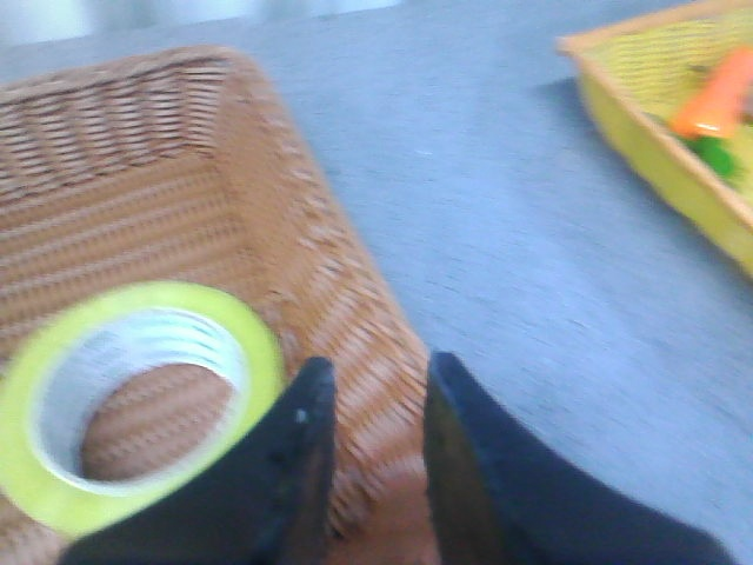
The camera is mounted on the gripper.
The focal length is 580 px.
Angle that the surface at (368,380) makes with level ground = 60°
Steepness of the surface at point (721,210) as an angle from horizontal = 59°
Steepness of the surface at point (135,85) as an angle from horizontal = 78°
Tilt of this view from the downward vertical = 34°
